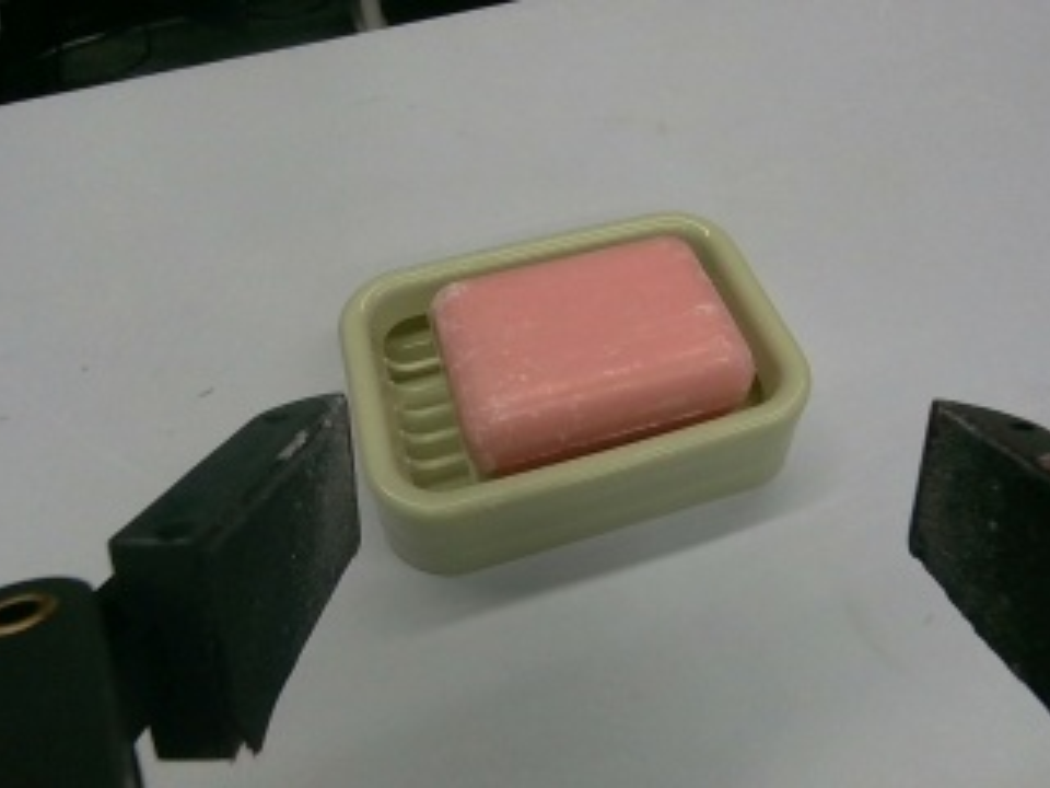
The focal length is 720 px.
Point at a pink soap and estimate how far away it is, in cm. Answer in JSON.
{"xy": [592, 349], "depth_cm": 18.1}
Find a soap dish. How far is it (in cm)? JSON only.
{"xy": [575, 494], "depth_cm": 18.0}
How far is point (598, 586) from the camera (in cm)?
19.3
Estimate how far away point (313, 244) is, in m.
0.264
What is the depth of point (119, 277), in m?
0.254
